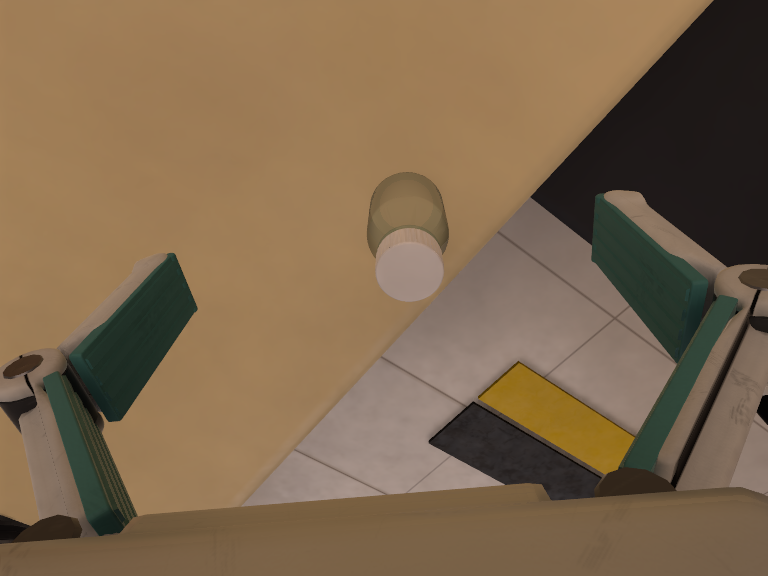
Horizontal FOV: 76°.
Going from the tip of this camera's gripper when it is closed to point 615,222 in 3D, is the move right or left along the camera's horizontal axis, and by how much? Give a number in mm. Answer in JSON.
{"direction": "right", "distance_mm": 69}

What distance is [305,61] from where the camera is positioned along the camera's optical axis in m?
0.258

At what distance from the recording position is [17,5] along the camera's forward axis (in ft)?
0.811

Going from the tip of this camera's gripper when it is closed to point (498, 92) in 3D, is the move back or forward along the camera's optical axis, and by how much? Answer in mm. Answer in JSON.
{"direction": "forward", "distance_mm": 92}

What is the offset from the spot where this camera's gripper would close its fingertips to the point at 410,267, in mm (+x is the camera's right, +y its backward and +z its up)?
(13, -51, -2)

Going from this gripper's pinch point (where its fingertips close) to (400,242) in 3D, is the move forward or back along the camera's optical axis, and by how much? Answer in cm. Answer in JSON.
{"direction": "forward", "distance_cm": 4.7}

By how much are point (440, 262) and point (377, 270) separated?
29 millimetres

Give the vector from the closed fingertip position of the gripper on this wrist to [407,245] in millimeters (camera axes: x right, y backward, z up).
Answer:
(11, -46, 7)

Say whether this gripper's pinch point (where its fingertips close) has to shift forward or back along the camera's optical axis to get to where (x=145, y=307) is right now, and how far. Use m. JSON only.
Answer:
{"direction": "back", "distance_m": 0.020}

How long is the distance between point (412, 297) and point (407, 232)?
0.031 m

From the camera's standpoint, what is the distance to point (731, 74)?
20.16 inches

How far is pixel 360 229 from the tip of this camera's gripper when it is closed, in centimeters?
13.8

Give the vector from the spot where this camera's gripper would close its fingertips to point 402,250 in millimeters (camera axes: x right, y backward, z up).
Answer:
(9, -47, 5)

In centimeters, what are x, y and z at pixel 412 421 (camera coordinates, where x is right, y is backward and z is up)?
(8.3, -142.0, -38.8)

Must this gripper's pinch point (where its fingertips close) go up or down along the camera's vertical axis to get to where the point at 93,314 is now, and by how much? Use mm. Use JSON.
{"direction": "down", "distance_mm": 19}

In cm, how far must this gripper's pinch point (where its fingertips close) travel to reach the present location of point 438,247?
6.6

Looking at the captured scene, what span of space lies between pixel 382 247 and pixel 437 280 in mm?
30

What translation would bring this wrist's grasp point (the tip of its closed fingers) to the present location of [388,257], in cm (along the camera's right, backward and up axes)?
(0.3, -4.9, 0.2)

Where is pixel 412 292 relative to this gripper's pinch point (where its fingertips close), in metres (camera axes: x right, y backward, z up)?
(0.014, -0.058, -0.014)

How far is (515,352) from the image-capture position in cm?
128.4
